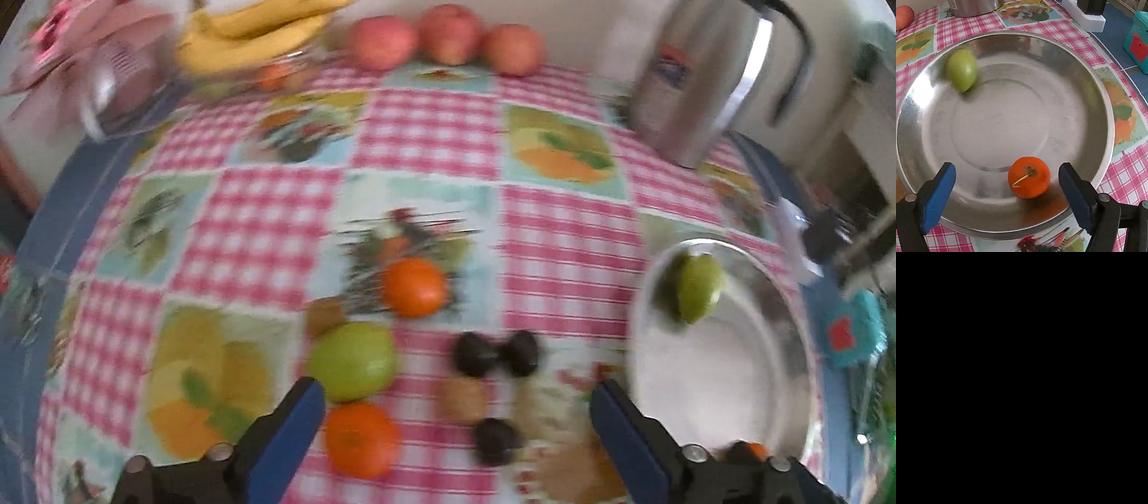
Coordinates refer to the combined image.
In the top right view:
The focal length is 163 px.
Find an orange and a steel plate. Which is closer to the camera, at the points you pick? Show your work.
Orange: pixel (1028, 177), depth ≈ 12.1 cm
Steel plate: pixel (1001, 120), depth ≈ 17.9 cm
Comparison: 12.1 < 17.9
Closer to the camera: orange
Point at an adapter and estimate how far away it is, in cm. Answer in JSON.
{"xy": [1089, 3], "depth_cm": 19.3}
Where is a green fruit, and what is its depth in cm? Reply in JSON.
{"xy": [962, 69], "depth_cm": 18.0}
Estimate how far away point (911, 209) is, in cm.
6.0
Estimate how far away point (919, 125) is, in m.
0.177
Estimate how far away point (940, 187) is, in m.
0.083
